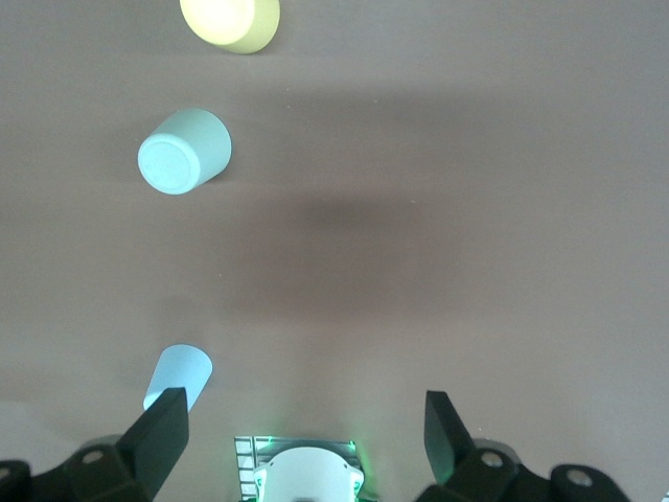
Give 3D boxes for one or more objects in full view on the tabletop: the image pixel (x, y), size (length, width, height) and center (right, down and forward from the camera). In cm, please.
- light blue cup: [192, 146], [6.5, 6.2, 8.3], [-14.2, -10.2, 39.9] cm

